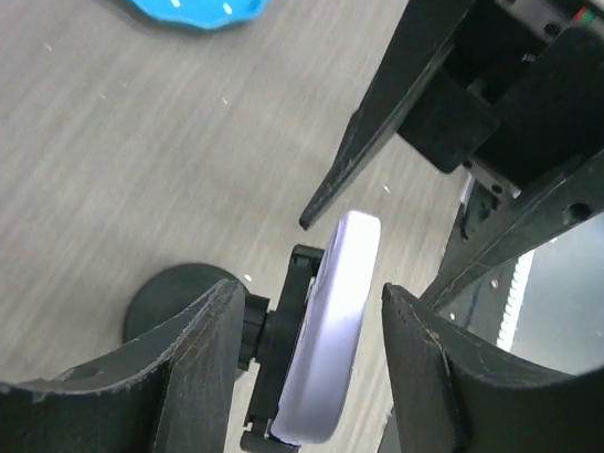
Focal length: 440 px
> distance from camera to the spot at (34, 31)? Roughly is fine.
About 38 centimetres
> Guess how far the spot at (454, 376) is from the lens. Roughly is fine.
About 7 centimetres
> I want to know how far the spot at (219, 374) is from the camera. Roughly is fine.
About 11 centimetres
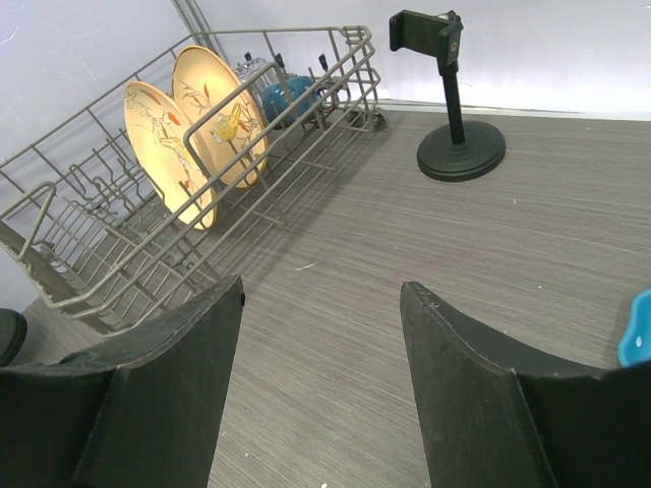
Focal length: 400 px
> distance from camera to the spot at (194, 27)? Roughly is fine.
About 80 centimetres
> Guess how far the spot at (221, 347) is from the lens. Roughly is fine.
About 12 centimetres
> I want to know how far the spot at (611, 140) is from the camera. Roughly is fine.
About 46 centimetres
